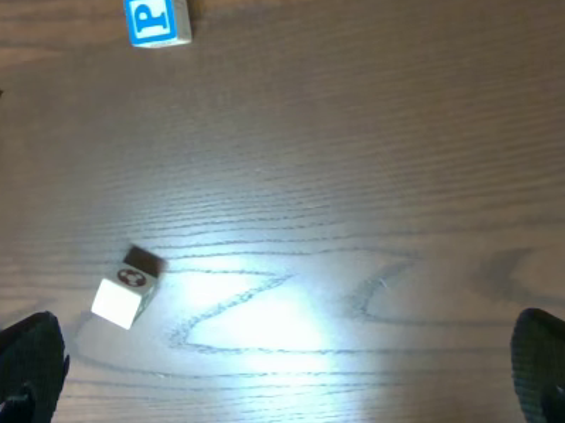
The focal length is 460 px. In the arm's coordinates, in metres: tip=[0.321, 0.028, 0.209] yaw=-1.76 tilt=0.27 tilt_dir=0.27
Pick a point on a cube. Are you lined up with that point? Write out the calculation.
Cube: at (157, 7)
Spot straight below the gripper: (322, 168)
Error right in the image: about -0.098 m
Error up in the image: about 0.100 m
Image right, in the arm's axes = (cos(yaw), sin(yaw)) = (cos(-1.76), sin(-1.76)) = (-0.188, -0.982)
Image up, in the arm's axes = (-sin(yaw), cos(yaw)) = (0.982, -0.188)
Move = error right * image right + error up * image up = -0.098 * (-0.188, -0.982) + 0.100 * (0.982, -0.188) = (0.117, 0.077) m
Goal = tip + move = (0.321, 0.028) + (0.117, 0.077) = (0.438, 0.105) m
Distance to move = sqrt(0.117^2 + 0.077^2) = 0.140 m
Lined up (within 0.02 m)? 0.140 >= 0.02, so no
